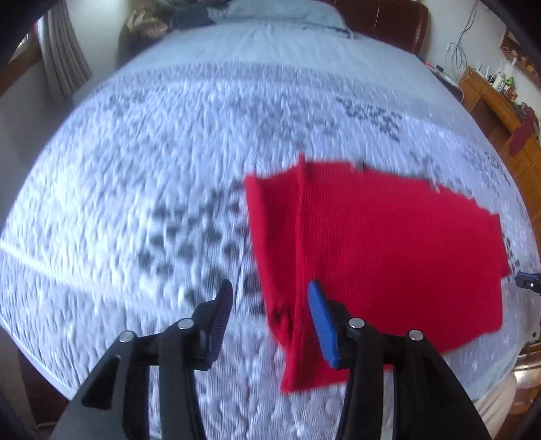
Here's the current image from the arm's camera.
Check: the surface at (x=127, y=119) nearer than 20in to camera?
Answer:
yes
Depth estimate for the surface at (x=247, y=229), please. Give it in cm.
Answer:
23.2cm from the camera.
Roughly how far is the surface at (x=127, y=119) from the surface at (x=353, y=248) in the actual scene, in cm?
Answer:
That's roughly 47.9cm.
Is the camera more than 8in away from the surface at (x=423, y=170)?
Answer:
yes
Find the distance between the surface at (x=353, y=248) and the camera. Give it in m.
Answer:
It's 0.227m away.
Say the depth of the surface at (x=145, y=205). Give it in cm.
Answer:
About 22.8cm from the camera.
